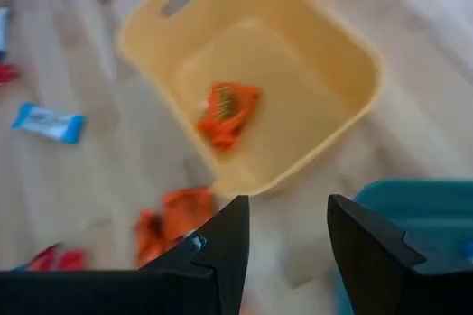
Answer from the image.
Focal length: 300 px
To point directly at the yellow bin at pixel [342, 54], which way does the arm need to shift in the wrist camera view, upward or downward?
Up.

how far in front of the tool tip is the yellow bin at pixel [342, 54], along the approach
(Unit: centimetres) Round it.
14 centimeters.

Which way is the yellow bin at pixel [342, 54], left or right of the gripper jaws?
Right.

